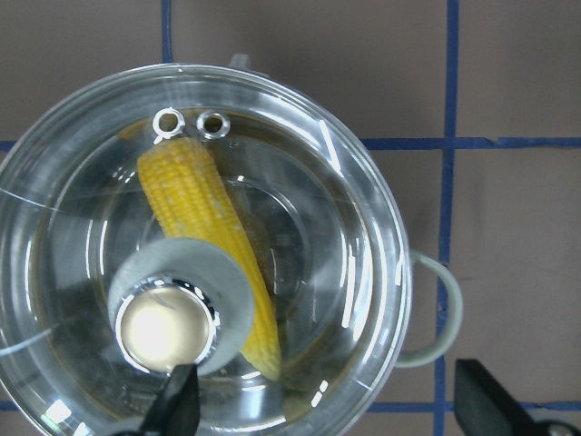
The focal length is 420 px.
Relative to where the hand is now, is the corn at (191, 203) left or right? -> Left.
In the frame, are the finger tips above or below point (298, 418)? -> Above.
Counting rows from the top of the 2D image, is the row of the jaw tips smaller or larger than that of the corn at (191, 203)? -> Larger.
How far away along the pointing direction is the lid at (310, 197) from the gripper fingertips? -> Around 16.4 cm.
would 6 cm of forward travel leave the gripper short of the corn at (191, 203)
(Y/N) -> Y.
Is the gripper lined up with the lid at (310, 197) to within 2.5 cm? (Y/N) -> N.
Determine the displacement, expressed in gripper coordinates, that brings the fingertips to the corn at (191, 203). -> 7.7 cm left, 5.4 cm up, 11.7 cm forward.
